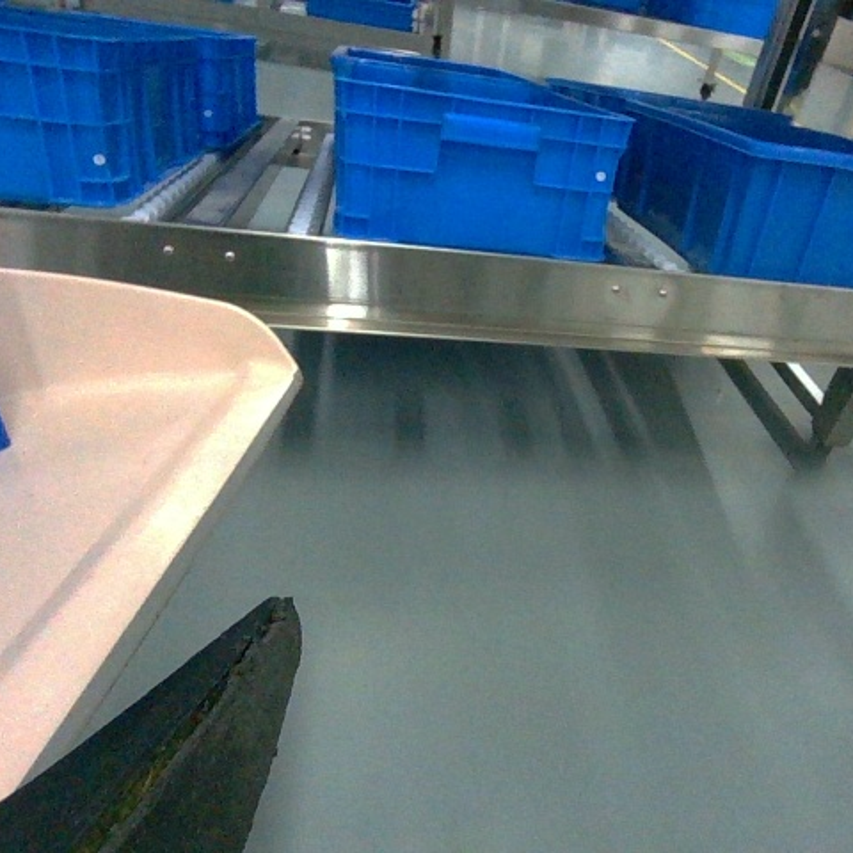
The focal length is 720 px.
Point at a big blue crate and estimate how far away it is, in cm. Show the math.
Pixel: (455, 155)
Edges: (336, 141), (614, 170)
Apparent span = sqrt((614 - 336)^2 + (170 - 141)^2) = 280 px
Physical span ≈ 31.4 cm
Depth = focal length * physical span / apparent span = 720 * 31.4 / 280 = 80.7 cm
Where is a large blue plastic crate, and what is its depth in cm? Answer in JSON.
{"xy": [61, 107], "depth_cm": 72.5}
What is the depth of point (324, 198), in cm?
102.3
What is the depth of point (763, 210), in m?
0.874
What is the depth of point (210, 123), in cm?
119.1
